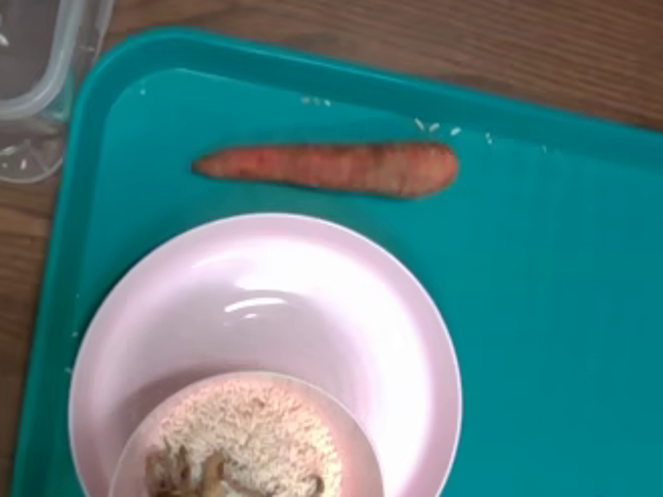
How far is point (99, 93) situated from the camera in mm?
294

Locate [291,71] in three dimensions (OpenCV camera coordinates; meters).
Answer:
(-0.020, -0.084, 0.318)

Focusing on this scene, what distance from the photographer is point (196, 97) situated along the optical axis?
31.5cm

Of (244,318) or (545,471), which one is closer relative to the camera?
(244,318)

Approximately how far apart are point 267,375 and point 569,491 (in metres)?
0.18

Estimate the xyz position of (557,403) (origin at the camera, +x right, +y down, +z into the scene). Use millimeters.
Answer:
(119, 83, 358)

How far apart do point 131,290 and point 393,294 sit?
124mm

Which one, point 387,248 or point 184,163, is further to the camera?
point 387,248

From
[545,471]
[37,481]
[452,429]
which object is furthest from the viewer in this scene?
[545,471]

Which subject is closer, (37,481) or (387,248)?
(37,481)

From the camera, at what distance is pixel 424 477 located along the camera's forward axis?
1.073ft

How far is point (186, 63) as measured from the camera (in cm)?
31.1

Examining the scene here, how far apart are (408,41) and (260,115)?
0.284ft

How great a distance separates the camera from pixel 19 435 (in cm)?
27.7

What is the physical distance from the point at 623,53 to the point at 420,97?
125mm

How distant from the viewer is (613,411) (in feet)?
1.20

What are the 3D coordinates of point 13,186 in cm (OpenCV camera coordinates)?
(-14.8, -2.9, 29.3)

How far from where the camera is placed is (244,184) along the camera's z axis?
1.041 ft

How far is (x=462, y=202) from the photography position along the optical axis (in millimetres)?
348

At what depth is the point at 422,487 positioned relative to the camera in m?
0.33

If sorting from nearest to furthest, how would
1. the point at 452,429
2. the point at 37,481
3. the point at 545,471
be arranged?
the point at 37,481
the point at 452,429
the point at 545,471

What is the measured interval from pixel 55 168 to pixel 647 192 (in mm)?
309

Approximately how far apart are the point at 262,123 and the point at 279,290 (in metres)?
0.08
